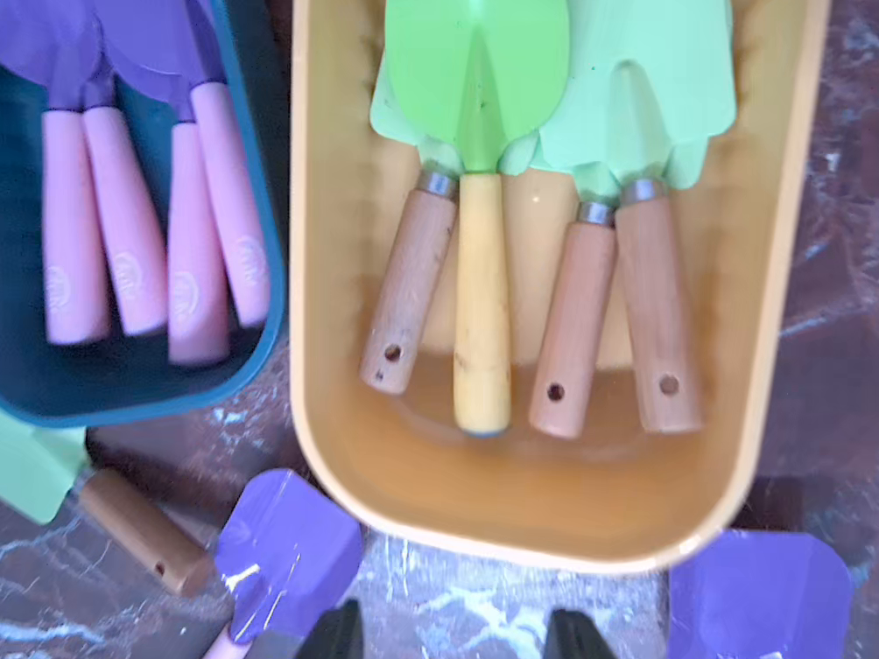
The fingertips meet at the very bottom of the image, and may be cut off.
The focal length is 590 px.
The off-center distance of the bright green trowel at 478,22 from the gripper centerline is 9 mm right.
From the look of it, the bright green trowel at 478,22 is 224 mm from the camera.
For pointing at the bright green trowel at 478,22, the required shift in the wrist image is up.
